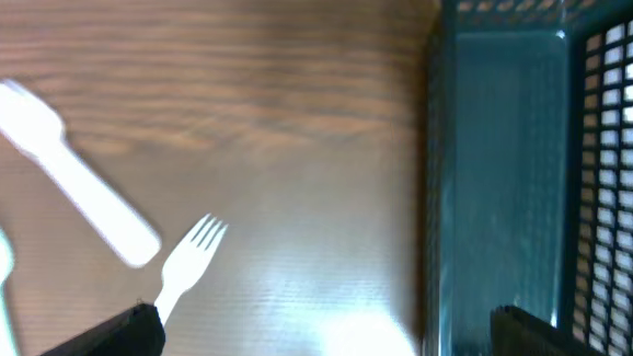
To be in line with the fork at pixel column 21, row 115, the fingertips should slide 22 cm to the left.
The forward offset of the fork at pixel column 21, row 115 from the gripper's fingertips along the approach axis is 19 cm.
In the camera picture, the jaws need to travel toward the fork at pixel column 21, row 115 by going up.
